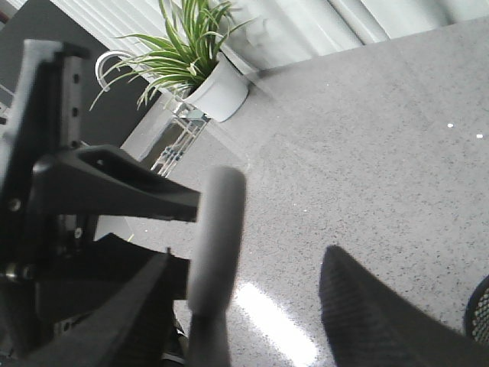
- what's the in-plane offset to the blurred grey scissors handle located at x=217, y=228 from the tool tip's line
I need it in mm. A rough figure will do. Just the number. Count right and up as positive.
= -8, +32
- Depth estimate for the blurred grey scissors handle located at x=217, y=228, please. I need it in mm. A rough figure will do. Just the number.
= 81
